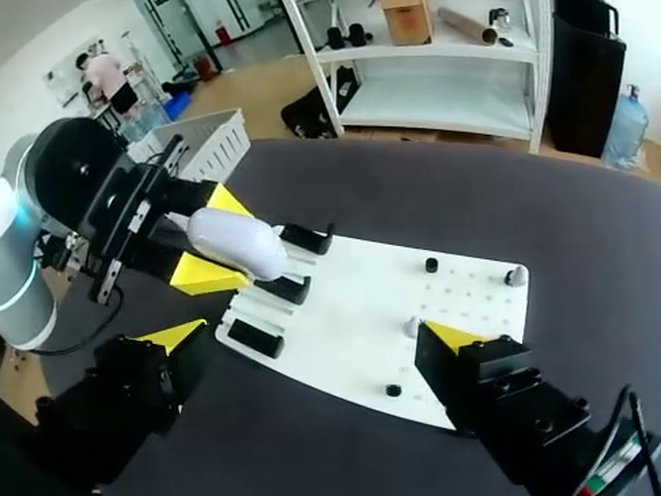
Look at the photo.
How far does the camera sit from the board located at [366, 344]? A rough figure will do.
25 cm
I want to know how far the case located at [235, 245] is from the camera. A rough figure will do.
13 cm
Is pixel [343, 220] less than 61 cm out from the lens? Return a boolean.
true
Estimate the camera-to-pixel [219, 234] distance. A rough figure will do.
13 cm
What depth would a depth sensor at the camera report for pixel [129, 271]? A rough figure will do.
41 cm
